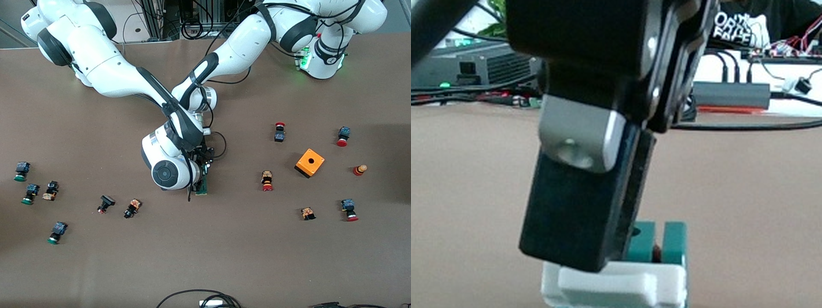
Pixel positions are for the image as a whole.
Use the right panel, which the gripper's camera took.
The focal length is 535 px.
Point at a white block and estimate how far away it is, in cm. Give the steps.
Location: (616, 288)
Opposite edges: (542, 283), (686, 290)
Size in the image = √((686 − 542)² + (290 − 283)²) = 144 px
Actual size ≈ 4.0 cm
Depth = focal length × actual size ÷ size in the image = 535 × 4.0 ÷ 144 = 14.9 cm
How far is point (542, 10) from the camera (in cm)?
10.6
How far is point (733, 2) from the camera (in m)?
1.578
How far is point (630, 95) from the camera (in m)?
0.119
